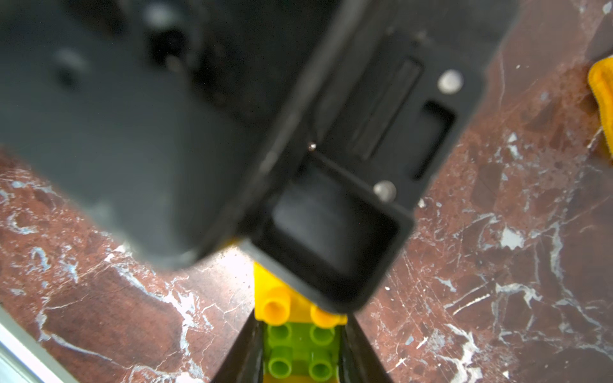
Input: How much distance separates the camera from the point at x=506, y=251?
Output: 16.5 centimeters
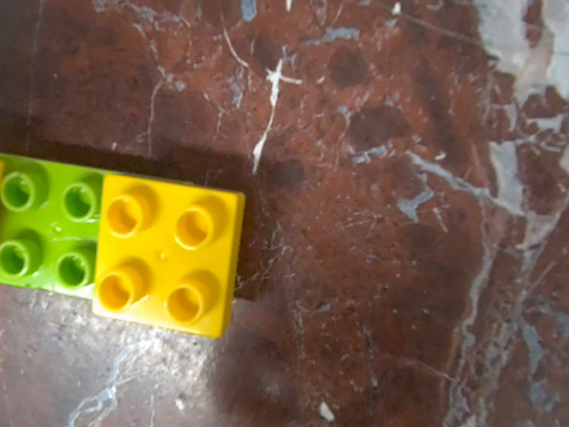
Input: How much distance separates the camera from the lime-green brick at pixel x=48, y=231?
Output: 11.6 centimeters
